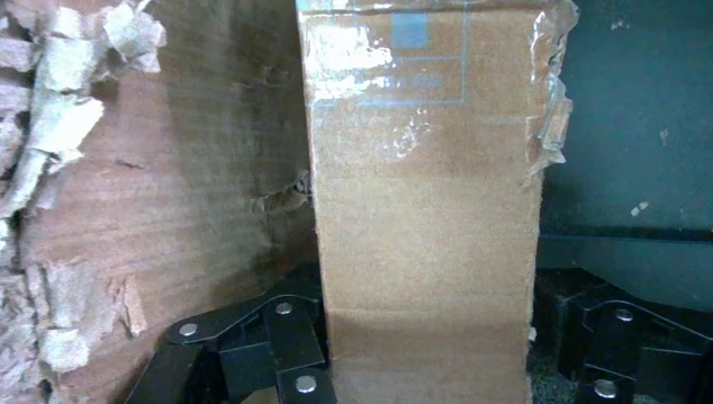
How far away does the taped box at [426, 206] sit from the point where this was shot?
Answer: Around 11.2 cm.
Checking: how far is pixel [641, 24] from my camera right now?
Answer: 27.6 cm or so.
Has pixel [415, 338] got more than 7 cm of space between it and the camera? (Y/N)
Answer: Y
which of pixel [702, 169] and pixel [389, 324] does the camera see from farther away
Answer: It would be pixel [702, 169].
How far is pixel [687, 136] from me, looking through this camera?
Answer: It's roughly 27.6 cm from the lens.
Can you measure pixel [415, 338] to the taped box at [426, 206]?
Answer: Estimated: 3.4 cm.
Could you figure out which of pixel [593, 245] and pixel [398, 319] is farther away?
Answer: Pixel [593, 245].
